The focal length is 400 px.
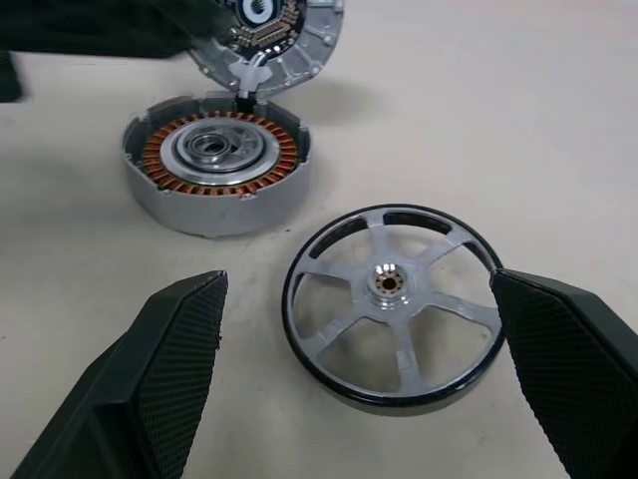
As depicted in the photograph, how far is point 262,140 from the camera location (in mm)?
210

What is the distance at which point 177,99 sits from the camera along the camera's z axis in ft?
0.72

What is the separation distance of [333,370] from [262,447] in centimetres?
3.6

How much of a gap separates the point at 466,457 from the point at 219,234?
0.13 metres

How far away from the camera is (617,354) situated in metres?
0.06

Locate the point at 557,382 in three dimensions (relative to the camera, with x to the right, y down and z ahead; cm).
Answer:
(4.7, 2.7, 7.5)

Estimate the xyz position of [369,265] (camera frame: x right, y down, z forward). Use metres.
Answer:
(0.021, 0.010, 0.150)

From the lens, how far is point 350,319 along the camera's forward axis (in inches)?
5.56

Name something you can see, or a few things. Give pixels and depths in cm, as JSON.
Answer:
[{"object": "housing", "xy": [217, 173], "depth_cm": 18.8}]

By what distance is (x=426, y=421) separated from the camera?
13.7 cm

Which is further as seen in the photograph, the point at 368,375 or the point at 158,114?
the point at 158,114

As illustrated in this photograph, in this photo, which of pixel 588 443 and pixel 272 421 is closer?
pixel 588 443

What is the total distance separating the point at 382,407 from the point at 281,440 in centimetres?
3.5

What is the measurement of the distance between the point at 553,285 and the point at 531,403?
0.03 m

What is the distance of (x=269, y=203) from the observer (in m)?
0.18

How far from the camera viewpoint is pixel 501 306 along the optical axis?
0.10 meters

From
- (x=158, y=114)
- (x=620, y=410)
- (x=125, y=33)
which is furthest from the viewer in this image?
(x=158, y=114)

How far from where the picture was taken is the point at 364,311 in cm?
14.1
